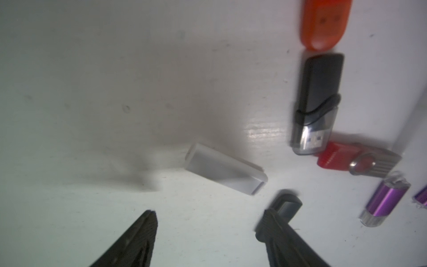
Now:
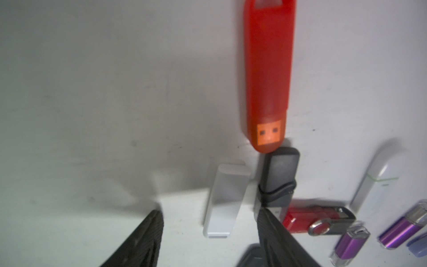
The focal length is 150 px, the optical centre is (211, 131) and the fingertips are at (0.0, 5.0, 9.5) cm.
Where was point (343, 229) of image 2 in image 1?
[385, 172]
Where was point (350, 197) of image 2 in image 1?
[393, 138]
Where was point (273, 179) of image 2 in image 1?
[314, 94]
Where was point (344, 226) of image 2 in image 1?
[387, 167]
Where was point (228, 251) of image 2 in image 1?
[257, 196]
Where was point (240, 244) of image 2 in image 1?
[271, 189]
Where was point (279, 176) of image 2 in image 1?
[321, 89]
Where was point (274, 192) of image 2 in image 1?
[314, 112]
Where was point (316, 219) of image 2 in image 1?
[359, 153]
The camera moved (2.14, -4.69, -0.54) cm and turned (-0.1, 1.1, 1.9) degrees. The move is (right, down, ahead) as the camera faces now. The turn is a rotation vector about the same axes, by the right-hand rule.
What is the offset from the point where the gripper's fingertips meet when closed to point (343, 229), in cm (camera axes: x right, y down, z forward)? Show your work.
In image 1: (385, 172)
Lens distortion: small
With the camera's turn undone = (385, 172) rotated by (0.1, -1.1, -1.9) degrees = (380, 165)
Parallax in y = 165 - 229 = -64 px
Pixels from centre = 165 - 131 = 34 px
Depth = (focal length * move down - pixels from centre * move ahead) / parallax = (150 * (-4.69) - 34 * (-0.54)) / (-64) = (-703.5 - (-18.36)) / (-64) = -685.14 / (-64) = 10.7 cm
Right of the camera ≈ 9.5 cm
Down from the camera ≈ 6.6 cm
Offset = (right, down, depth) - fingertips = (9.5, 6.6, 10.7) - (0.0, 5.0, 9.5) = (9.5, 1.6, 1.2) cm
Between the fingers? no
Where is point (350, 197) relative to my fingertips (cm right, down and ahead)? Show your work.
In image 1: (393, 138)
Lens distortion: small
With the camera's turn undone = (393, 138) rotated by (0.1, -1.1, -1.9) degrees = (386, 132)
Parallax in y = 132 - 197 = -65 px
Pixels from centre = 132 - 131 = 1 px
Depth = (focal length * move down - pixels from centre * move ahead) / parallax = (150 * (-4.69) - 1 * (-0.54)) / (-65) = (-703.5 - (-0.54)) / (-65) = -702.96 / (-65) = 10.8 cm
Right of the camera ≈ 10.0 cm
Down from the camera ≈ 4.5 cm
Offset = (right, down, depth) - fingertips = (10.0, 4.5, 10.8) - (0.0, 5.0, 9.5) = (10.0, -0.5, 1.3) cm
Between the fingers? no
